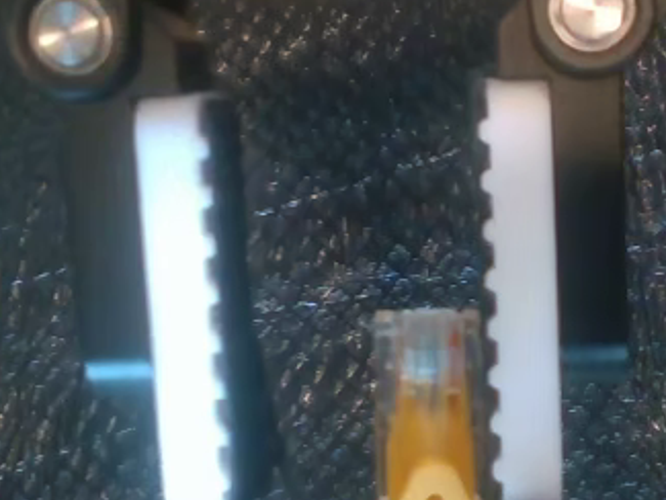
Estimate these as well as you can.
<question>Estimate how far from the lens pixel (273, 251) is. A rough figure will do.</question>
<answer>Around 48 cm</answer>
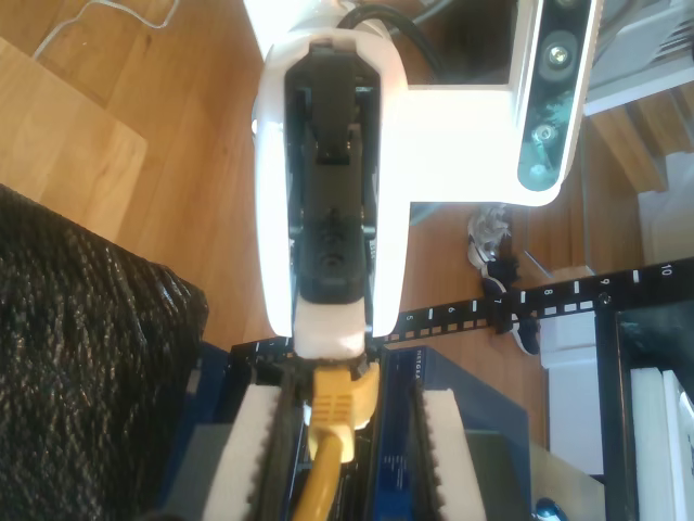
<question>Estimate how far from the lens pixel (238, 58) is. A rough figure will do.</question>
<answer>Around 232 cm</answer>
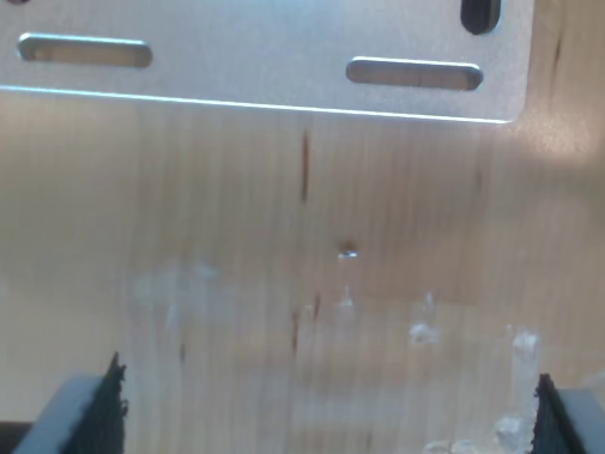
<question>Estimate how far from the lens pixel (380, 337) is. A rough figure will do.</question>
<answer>Around 18 cm</answer>
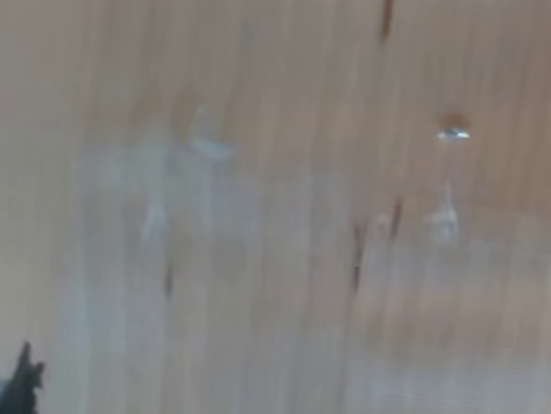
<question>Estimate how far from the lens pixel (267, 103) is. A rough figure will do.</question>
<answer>Around 17 cm</answer>
